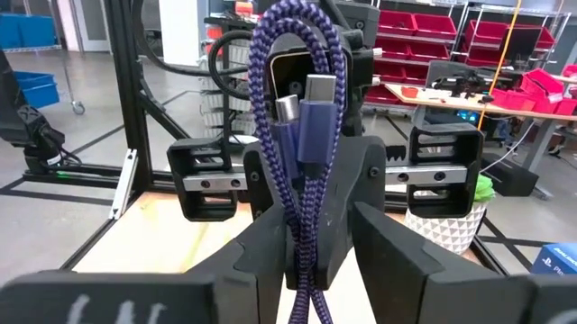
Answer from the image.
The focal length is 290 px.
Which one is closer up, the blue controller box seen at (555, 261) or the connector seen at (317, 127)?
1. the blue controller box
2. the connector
2
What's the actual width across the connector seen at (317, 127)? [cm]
1.0 centimetres.
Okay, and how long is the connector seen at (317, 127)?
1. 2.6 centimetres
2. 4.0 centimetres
1
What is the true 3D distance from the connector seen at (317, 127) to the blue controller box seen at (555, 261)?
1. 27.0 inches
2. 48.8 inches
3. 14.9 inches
3
